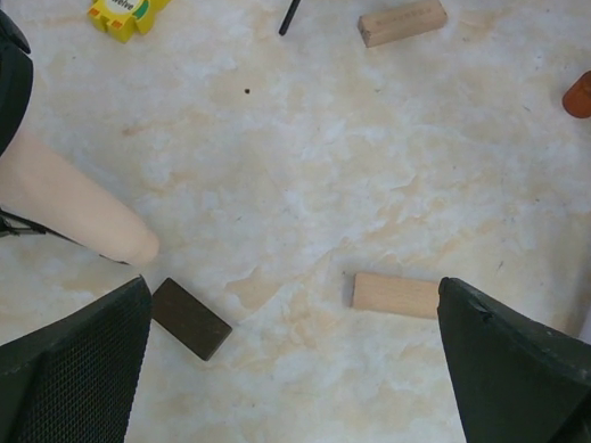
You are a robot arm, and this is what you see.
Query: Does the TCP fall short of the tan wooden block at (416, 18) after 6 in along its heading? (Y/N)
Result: Y.
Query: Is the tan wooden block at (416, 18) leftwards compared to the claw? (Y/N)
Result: N.
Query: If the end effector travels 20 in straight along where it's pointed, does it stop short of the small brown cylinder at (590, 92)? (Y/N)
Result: N.
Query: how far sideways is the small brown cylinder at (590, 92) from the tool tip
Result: 9.4 in right, more or less.
